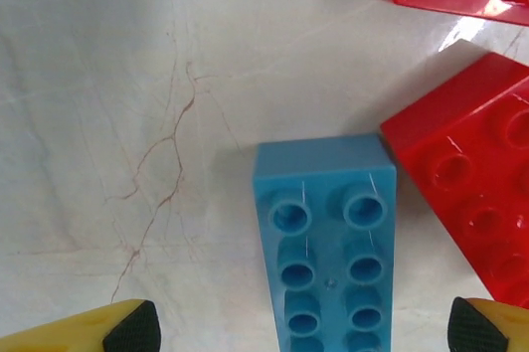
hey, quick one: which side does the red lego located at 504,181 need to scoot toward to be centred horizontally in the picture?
left
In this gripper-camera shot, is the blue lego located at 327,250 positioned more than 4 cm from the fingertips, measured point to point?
No
